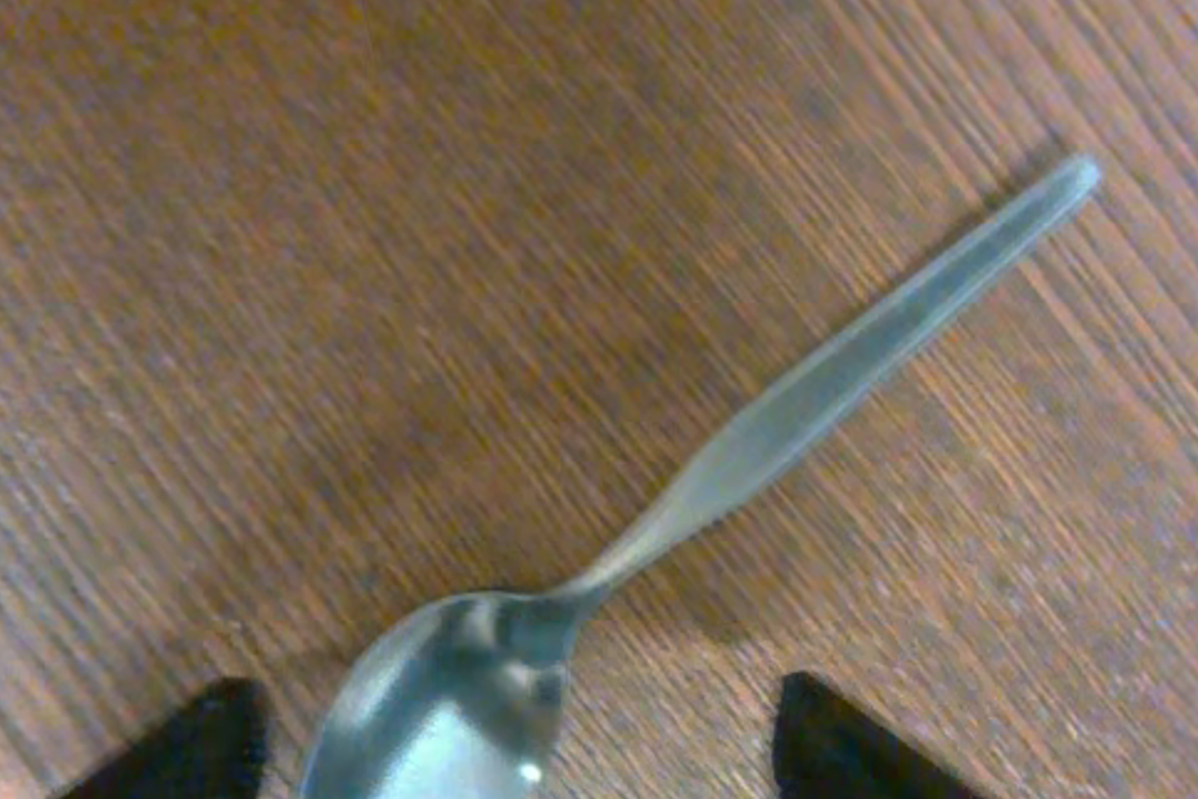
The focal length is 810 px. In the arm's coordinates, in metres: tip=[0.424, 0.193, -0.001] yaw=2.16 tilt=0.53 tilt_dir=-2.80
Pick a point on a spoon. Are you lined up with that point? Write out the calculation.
Spoon: at (440, 728)
Where the gripper would land: (506, 703)
Offset right in the picture ≈ -0.009 m
Offset up in the picture ≈ -0.002 m
Picture right, in the arm's axes = (cos(yaw), sin(yaw)) = (cos(2.16), sin(2.16)) = (-0.556, 0.831)
Picture up, in the arm's axes = (-sin(yaw), cos(yaw)) = (-0.831, -0.556)
Move = offset right × picture right + offset up × picture up = -0.009 × (-0.556, 0.831) + (-0.002) × (-0.831, -0.556) = (0.007, -0.006) m
Target = tip + move = (0.424, 0.193) + (0.007, -0.006) = (0.431, 0.187) m
Distance to move = √(0.007² + (-0.006)²) = 0.009 m
Lined up (within 0.02 m)? 0.009 < 0.02, so yes
